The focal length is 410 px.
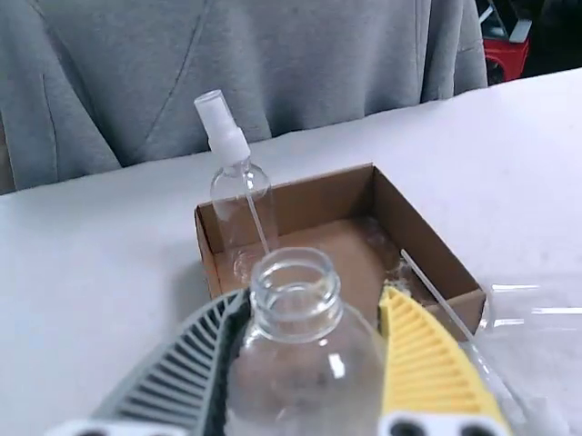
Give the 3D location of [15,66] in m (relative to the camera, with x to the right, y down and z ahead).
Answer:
(-0.266, -0.147, 0.393)

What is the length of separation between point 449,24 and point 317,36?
167 millimetres

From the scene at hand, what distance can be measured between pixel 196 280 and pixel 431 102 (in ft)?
1.234

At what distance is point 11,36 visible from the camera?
14.82 inches

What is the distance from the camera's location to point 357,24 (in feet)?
1.423

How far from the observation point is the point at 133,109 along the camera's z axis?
1.448 feet

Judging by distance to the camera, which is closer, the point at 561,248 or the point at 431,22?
the point at 561,248

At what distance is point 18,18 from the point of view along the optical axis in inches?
14.46

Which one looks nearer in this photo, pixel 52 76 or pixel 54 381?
pixel 54 381

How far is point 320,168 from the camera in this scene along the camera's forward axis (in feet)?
1.453

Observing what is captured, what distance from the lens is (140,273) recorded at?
1.171 feet

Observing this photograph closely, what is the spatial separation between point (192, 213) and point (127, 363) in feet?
0.523

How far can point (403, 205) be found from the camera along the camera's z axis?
0.329m

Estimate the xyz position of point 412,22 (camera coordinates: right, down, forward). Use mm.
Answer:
(133, -221, 459)

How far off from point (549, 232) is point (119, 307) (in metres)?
0.348

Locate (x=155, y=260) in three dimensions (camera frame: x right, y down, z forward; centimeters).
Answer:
(-12.3, 3.5, 36.7)

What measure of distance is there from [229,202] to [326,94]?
0.240 metres

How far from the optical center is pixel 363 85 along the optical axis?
0.487m

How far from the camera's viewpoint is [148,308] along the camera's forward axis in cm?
32.8

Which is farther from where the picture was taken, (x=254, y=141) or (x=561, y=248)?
(x=254, y=141)

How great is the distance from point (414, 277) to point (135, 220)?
0.271 metres
